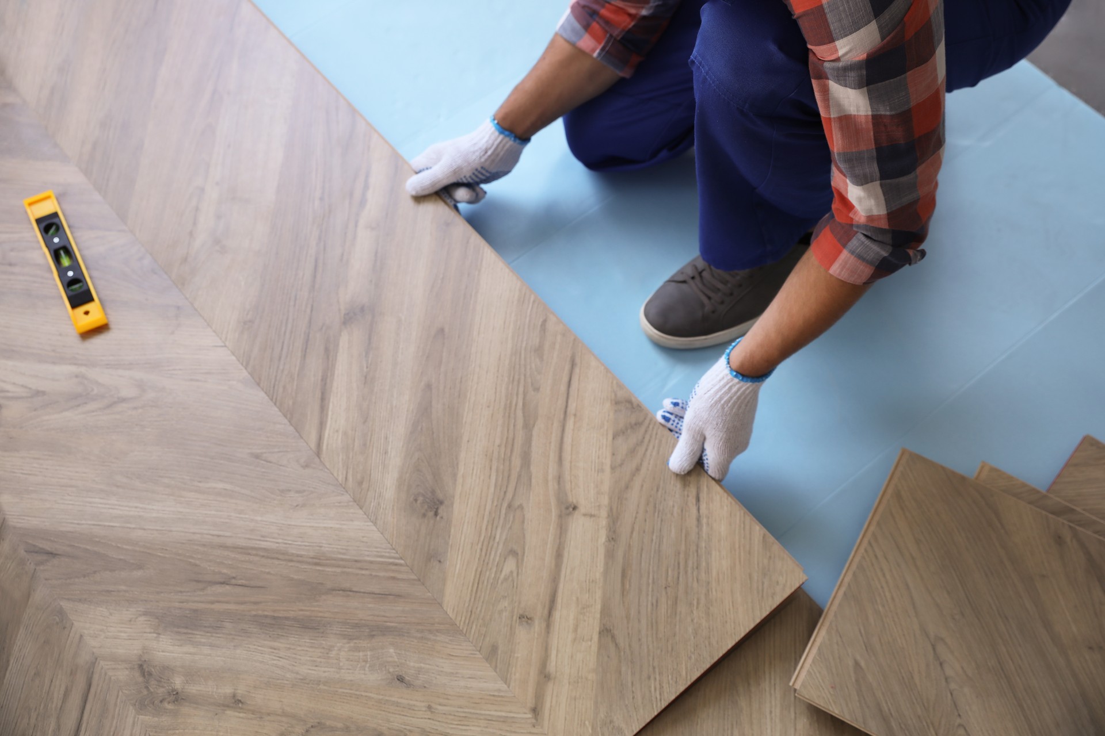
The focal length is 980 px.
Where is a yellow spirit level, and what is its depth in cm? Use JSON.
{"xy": [65, 261], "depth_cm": 130.4}
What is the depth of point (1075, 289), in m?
1.49
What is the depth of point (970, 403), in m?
1.43
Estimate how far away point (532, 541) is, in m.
1.16
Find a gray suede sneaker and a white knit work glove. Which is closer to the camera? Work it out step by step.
Gray suede sneaker: pixel (714, 301), depth ~ 144.5 cm
White knit work glove: pixel (713, 420), depth ~ 120.5 cm
Depths: 120.5 < 144.5
Closer to the camera: white knit work glove
